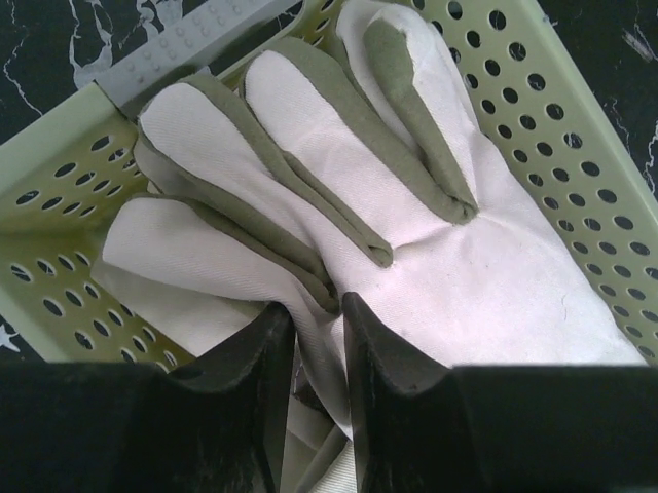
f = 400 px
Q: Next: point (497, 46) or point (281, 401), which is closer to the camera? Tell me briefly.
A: The closer one is point (281, 401).
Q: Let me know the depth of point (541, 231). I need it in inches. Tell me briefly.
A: Close to 6.5 inches.
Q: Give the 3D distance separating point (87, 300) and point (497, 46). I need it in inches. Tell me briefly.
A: Just about 7.7 inches.
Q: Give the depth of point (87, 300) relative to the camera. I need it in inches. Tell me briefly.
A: Approximately 6.2 inches.
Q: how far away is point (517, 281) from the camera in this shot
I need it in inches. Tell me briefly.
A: It's roughly 6.6 inches from the lens.
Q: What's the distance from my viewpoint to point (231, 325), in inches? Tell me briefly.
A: Maybe 6.0 inches.
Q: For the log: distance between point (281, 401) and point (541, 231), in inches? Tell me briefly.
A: About 4.9 inches apart.
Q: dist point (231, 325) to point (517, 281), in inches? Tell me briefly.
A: Estimated: 4.6 inches.
